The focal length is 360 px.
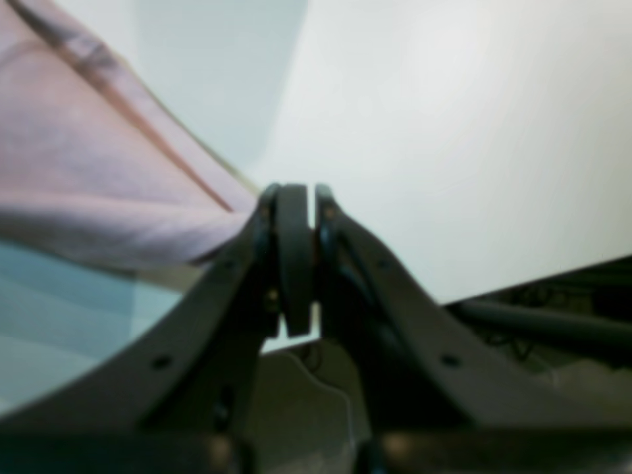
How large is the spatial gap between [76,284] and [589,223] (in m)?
0.342

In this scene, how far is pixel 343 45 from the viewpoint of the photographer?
224 millimetres

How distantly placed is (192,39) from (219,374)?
0.194 meters

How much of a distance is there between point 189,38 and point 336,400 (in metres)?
0.910

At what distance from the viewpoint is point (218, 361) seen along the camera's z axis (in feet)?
0.215

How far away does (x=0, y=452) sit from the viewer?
36 mm

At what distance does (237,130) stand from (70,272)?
0.113m

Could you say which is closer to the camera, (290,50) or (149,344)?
(149,344)

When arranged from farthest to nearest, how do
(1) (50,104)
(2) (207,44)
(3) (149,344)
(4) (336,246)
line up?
(2) (207,44), (1) (50,104), (4) (336,246), (3) (149,344)

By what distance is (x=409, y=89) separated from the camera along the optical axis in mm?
236

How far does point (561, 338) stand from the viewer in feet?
0.571

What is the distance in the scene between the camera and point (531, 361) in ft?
3.493

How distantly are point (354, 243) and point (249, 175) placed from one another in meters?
0.126

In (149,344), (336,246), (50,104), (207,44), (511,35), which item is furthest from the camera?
(511,35)

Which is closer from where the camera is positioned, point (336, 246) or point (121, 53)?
point (336, 246)

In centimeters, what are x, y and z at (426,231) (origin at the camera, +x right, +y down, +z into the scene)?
(7.1, -0.4, 23.4)

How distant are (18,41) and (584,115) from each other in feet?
1.182

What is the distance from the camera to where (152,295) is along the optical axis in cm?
18.1

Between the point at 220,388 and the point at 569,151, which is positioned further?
the point at 569,151

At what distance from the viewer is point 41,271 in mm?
171

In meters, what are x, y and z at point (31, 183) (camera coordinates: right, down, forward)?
(-0.125, -0.024, 0.155)

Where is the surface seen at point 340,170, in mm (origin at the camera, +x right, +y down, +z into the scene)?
(14, -40, 219)

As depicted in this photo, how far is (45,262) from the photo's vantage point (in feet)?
0.564
